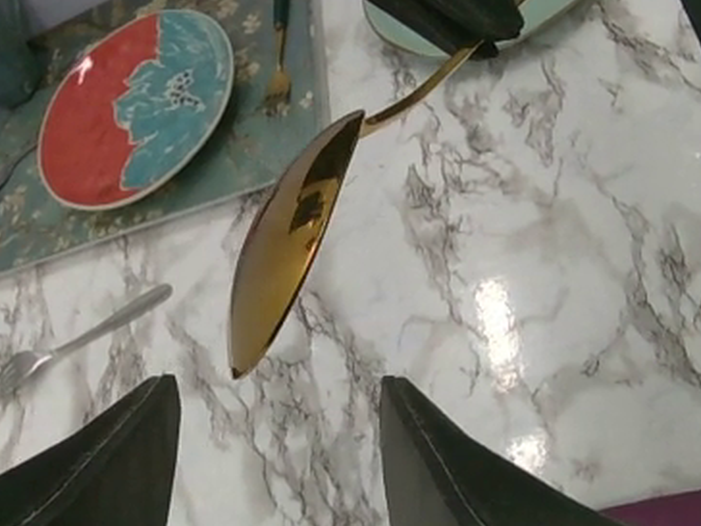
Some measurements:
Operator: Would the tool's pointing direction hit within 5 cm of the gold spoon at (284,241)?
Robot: Yep
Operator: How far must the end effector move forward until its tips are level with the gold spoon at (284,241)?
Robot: Roughly 0.6 cm
